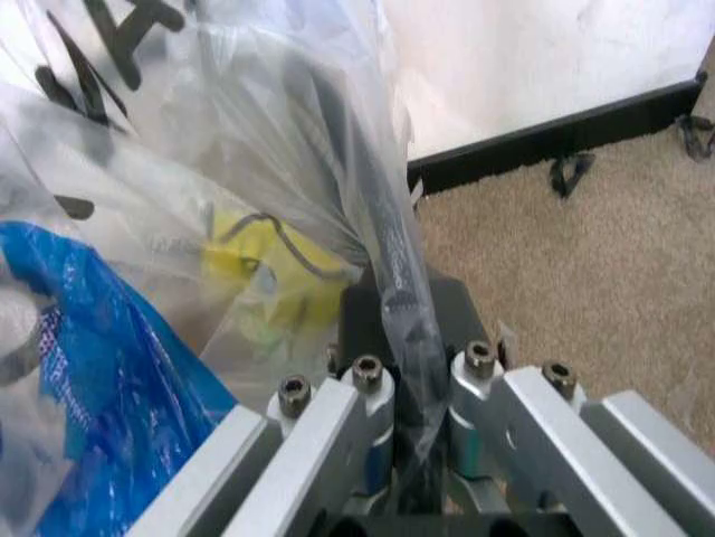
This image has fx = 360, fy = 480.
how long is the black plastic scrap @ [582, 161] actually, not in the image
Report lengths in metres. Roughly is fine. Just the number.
0.06

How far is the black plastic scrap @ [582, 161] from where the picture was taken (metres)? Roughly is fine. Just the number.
0.51

